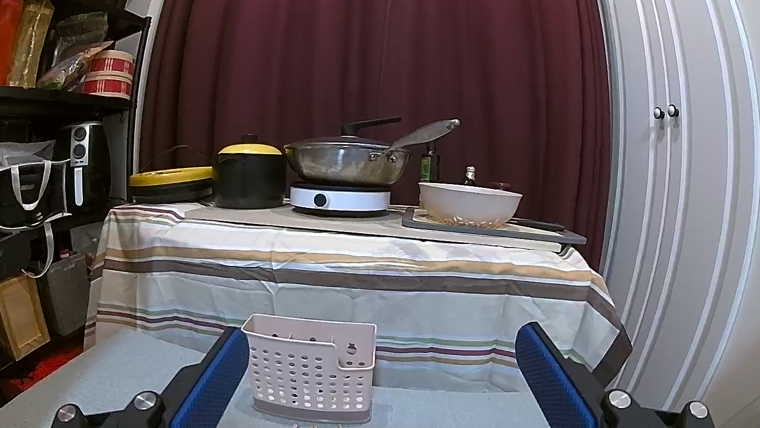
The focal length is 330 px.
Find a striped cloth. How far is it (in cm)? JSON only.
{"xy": [447, 308], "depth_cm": 58.6}
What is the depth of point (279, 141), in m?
1.12
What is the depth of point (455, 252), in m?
0.60
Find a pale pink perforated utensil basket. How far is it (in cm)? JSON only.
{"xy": [310, 369], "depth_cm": 41.1}
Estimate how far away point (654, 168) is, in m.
0.70
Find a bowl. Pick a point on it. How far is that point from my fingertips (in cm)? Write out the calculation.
Where the fingertips would meet: at (383, 328), depth ≈ 12.9 cm
Bowl: at (450, 203), depth ≈ 64.6 cm
Ahead = object depth - fingertip depth = 64.6 - 12.9 = 51.7 cm
Right of the fingertips ≈ 13.9 cm
Down from the fingertips ≈ -10.4 cm
Total distance = √(ahead² + right² + down²) = √(51.7² + 13.9² + (-10.4)²) = 54.5 cm
